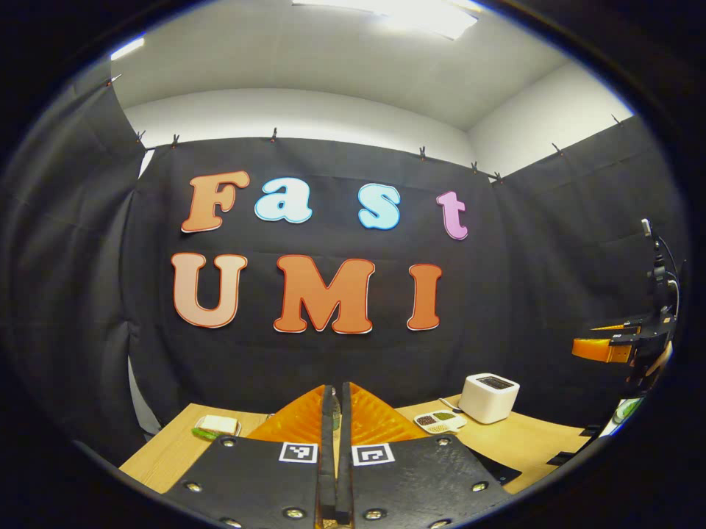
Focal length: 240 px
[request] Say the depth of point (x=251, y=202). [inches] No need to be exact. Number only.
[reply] 33
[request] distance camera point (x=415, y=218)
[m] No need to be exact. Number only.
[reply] 0.98
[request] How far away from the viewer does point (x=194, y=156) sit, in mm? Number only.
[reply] 814
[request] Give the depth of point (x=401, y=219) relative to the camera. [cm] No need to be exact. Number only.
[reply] 96
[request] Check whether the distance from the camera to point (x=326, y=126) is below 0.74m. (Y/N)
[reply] N
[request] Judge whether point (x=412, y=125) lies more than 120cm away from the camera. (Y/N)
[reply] Y
